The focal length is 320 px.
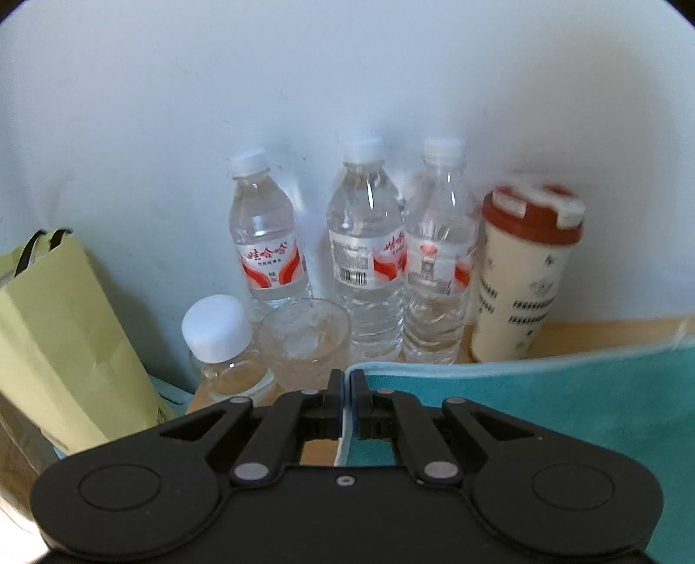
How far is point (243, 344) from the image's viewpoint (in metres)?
0.276

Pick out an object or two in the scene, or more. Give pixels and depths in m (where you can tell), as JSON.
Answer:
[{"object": "ice-filled glass", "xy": [303, 339]}, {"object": "paper bag", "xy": [65, 339]}, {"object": "lidded cup", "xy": [521, 277], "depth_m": 0.234}]

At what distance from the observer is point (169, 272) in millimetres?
369

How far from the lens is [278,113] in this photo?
245 millimetres

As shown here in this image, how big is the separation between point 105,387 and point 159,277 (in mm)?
186

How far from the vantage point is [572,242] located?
20.8 cm

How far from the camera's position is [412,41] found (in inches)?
7.65

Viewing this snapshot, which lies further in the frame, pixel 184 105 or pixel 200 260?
pixel 200 260

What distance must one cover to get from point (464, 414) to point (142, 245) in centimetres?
41.3

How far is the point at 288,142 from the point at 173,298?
0.271 metres

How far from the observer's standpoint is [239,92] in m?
0.235

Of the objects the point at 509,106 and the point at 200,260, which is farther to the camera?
the point at 200,260

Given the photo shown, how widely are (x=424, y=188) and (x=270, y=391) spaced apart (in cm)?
25.6

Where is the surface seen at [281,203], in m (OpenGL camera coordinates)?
(-0.062, 0.076, -0.272)

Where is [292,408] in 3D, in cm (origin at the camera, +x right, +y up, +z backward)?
(-1.7, -3.4, -8.7)

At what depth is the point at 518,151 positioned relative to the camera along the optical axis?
0.778ft

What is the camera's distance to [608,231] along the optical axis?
0.262 meters
